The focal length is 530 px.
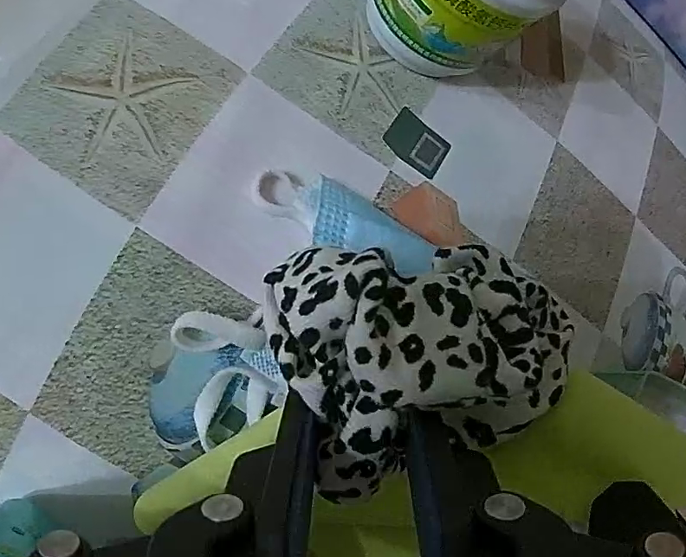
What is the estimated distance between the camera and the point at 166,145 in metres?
0.165

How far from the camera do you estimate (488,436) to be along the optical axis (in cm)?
12.0

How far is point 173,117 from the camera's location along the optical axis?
16.7 cm

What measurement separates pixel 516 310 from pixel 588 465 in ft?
0.180

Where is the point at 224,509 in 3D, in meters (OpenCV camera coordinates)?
(-0.019, 0.037, 0.077)

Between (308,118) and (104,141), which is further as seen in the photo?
(308,118)

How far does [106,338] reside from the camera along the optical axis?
151 millimetres

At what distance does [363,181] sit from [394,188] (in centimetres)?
1.3

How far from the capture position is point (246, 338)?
16.3 cm

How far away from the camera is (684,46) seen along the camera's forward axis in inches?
11.12

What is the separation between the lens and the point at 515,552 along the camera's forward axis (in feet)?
0.220

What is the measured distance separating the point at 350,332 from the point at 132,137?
0.105m

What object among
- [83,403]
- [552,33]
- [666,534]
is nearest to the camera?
[666,534]

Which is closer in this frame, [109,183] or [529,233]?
[109,183]

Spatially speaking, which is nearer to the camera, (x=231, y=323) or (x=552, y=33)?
(x=231, y=323)

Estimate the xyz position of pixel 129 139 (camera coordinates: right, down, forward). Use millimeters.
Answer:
(-70, -45, 160)

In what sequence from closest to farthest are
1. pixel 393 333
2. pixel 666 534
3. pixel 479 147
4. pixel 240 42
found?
pixel 666 534, pixel 393 333, pixel 240 42, pixel 479 147

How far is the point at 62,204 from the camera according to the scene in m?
0.150

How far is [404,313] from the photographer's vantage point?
0.111 metres

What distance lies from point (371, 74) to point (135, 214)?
105 millimetres

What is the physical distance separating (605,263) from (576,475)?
0.423ft

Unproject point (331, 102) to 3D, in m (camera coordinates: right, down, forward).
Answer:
(-0.004, -0.065, 0.190)
